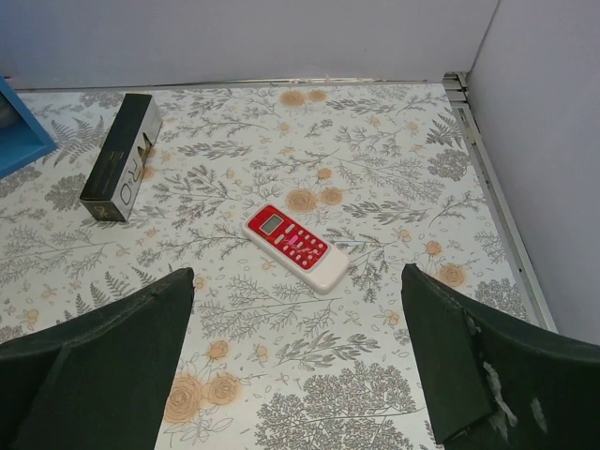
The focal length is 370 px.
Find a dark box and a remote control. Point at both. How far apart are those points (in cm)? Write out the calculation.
Dark box: at (109, 192), depth ≈ 42.7 cm
Remote control: at (298, 248), depth ≈ 42.5 cm
Offset across the image ≈ 23.0 cm
Depth offset = 42.7 − 42.5 = 0.2 cm
Straight-line distance = √(offset across the image² + depth offset²) = √(23.0² + 0.2²) = 23.0 cm
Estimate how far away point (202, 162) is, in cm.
51.6
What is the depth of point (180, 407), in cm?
35.2
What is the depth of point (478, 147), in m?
0.551
